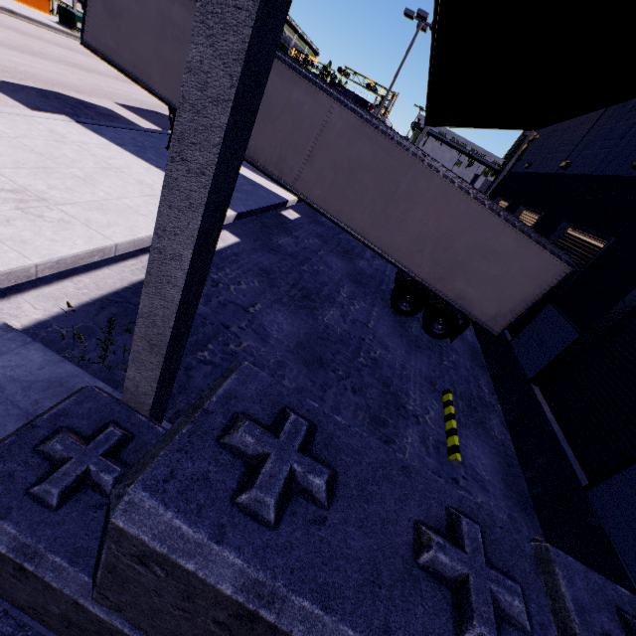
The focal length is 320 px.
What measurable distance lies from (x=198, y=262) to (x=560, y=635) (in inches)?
102

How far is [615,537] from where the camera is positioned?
438 cm

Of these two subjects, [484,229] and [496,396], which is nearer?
[484,229]

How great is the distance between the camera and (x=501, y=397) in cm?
836

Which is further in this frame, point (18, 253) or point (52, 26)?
point (52, 26)

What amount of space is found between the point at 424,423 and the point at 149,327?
19.6ft

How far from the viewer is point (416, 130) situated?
198 feet

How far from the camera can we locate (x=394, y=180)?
28.4 feet

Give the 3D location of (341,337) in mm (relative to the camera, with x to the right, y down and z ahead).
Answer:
(549, 456, 7480)

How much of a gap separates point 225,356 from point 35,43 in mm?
20797

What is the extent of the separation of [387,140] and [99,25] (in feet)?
29.4

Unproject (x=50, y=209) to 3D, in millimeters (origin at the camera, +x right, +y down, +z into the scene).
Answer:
(-4306, -1750, 5113)

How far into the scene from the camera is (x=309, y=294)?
828 cm

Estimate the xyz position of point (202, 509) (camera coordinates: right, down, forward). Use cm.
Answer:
(-43, 71, 117)

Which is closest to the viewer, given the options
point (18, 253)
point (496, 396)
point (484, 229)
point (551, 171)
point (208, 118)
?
point (208, 118)

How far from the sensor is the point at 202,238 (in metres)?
1.78

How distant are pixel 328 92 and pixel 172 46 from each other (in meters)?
4.68

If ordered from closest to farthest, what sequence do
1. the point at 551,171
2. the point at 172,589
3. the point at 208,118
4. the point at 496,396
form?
the point at 172,589 → the point at 208,118 → the point at 496,396 → the point at 551,171

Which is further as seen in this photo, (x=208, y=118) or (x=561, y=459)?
(x=561, y=459)

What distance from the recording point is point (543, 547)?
1785mm

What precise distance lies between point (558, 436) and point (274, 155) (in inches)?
382

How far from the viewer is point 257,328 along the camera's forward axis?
243 inches

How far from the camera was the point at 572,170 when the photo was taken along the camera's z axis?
11.8 m
